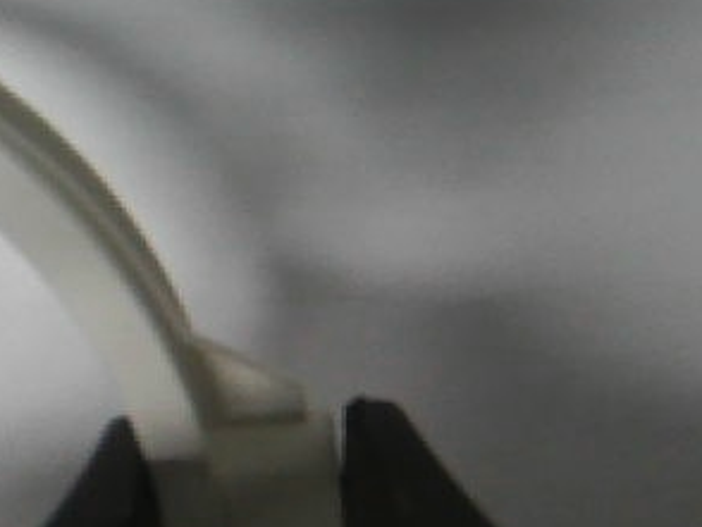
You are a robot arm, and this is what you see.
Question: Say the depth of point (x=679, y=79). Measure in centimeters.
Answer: 16.1 centimeters

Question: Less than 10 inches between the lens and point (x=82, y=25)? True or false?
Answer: true

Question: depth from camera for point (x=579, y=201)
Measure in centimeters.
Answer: 16.2 centimeters

